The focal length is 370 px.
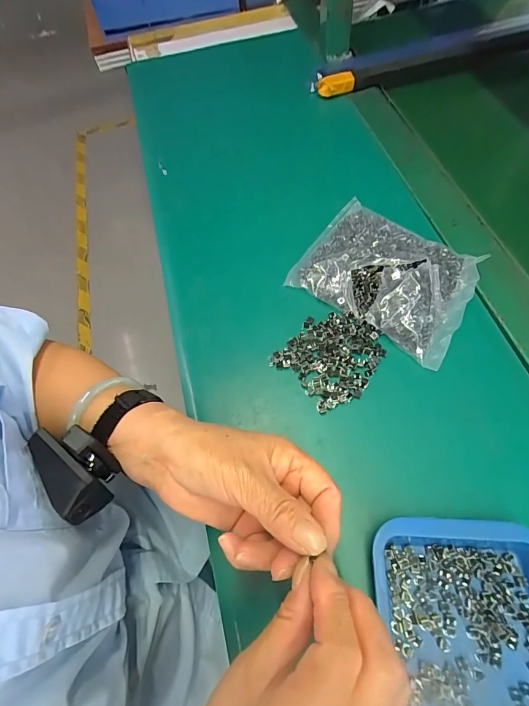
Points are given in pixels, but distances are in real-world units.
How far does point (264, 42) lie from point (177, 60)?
0.523 feet

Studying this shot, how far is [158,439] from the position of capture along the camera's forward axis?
0.238 m

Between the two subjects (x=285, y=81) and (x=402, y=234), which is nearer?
(x=402, y=234)

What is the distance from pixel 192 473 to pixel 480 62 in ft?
2.381

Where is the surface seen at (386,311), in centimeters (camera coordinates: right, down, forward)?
(11.4, -3.9, 34.3)

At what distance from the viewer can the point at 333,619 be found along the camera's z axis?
157mm

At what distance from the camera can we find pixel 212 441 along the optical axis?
0.225m

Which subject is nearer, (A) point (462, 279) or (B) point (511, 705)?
(B) point (511, 705)

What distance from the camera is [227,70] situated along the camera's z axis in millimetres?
722

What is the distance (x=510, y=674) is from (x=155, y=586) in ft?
0.897

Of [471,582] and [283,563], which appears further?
[471,582]

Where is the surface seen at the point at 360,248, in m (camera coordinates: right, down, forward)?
(0.098, -0.106, 0.373)

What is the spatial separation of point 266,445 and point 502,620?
19.8 cm

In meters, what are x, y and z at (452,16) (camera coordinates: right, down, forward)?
(0.370, -0.663, 0.722)

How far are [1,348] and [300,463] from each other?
0.782ft

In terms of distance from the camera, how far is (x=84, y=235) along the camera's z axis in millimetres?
1517

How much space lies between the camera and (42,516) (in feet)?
0.750

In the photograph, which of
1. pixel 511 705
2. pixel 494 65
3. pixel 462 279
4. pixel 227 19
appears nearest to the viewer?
pixel 511 705

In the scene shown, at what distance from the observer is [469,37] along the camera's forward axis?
54.7 centimetres

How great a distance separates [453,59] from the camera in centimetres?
55.3

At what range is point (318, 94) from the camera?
539mm

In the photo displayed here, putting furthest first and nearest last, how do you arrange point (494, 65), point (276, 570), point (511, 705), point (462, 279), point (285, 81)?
point (285, 81), point (494, 65), point (462, 279), point (511, 705), point (276, 570)
